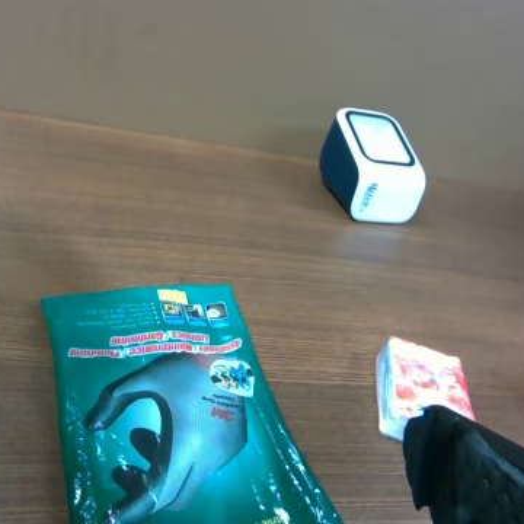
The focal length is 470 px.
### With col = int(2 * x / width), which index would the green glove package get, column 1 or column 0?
Column 0.

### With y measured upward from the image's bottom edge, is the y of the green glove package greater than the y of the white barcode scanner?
No.

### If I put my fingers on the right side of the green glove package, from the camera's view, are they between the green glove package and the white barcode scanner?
Yes.

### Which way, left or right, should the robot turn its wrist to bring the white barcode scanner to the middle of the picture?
Right.

